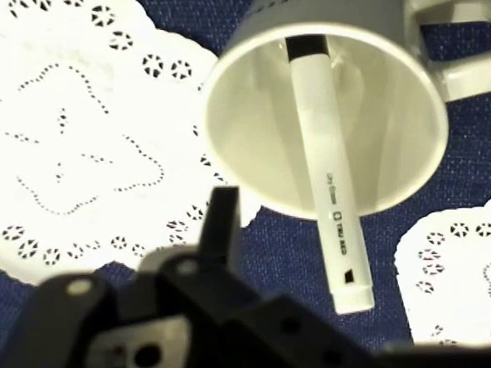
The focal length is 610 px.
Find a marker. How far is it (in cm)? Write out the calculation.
Location: (329, 166)
Opposite edges: (310, 178), (350, 171)
Size in the image = sqrt((350 - 310)^2 + (178 - 171)^2) = 41 px
True size ≈ 1.7 cm
Depth = focal length * true size / size in the image = 610 * 1.7 / 41 = 25.3 cm
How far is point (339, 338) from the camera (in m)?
0.09
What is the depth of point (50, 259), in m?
0.43
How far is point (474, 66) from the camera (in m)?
0.22
